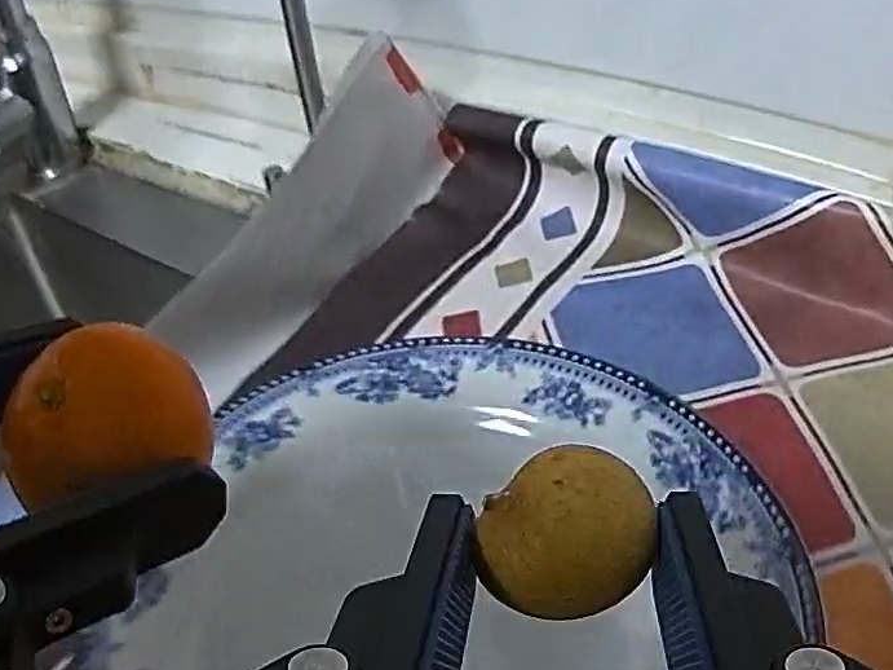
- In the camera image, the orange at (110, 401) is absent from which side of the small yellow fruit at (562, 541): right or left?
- right
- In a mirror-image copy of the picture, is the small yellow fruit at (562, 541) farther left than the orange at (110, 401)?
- yes
